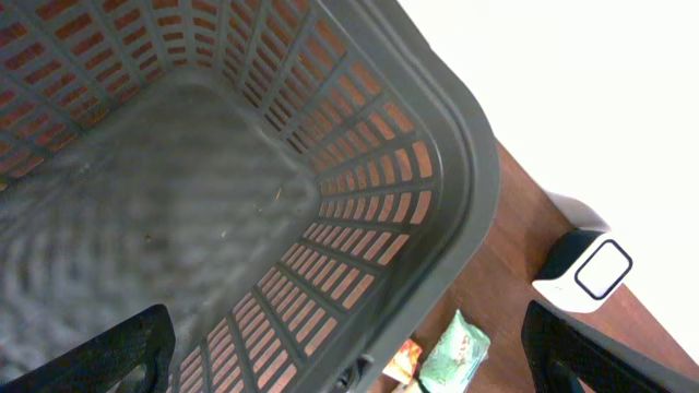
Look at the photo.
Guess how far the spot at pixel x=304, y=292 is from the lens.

29.4 cm

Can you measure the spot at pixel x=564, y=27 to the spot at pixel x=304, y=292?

39.1 cm

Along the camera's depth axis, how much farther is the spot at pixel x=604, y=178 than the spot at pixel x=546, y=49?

9.5 cm

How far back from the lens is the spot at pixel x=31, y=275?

34.0 cm

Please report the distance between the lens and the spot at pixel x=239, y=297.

40.2 cm

